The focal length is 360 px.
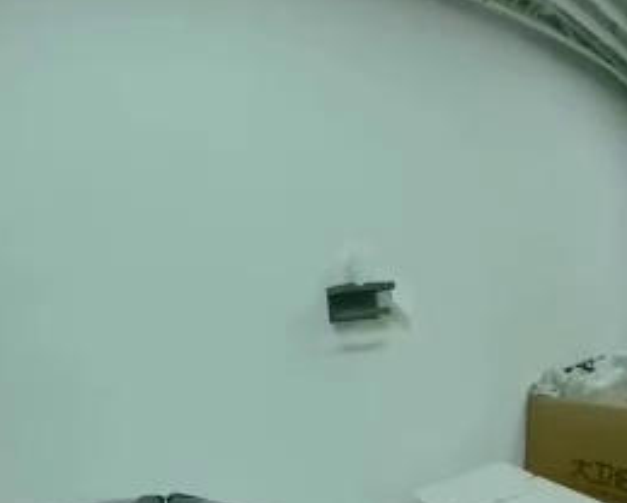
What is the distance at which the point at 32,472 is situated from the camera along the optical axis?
59.0 cm

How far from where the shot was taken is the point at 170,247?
0.891m

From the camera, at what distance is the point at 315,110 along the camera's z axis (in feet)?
4.018

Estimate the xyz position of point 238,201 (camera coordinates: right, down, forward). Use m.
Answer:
(-0.200, -0.140, 1.011)

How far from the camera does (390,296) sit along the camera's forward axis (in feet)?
3.669

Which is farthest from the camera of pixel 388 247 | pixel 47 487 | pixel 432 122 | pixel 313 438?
pixel 432 122

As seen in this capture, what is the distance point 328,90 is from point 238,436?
44.25 inches

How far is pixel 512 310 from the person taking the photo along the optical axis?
57.06 inches

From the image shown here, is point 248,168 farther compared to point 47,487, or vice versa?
point 248,168

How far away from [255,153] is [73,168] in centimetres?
51.6

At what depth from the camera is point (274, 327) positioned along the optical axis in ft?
3.193

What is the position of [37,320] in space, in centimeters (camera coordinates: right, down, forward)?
(-64.2, 15.4, 68.8)

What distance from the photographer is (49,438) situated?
0.633m

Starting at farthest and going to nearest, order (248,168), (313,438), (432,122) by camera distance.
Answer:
(432,122)
(248,168)
(313,438)

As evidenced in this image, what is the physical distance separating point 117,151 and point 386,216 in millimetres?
836

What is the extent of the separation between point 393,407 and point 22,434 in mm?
1041

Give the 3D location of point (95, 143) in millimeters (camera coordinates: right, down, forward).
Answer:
(-559, -314, 862)

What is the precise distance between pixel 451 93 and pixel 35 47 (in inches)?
61.82

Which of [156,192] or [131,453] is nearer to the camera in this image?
[131,453]

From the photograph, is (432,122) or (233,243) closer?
(233,243)

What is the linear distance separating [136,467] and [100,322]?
38.0 centimetres

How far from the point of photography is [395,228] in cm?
124.8

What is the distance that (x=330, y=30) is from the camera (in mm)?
1376
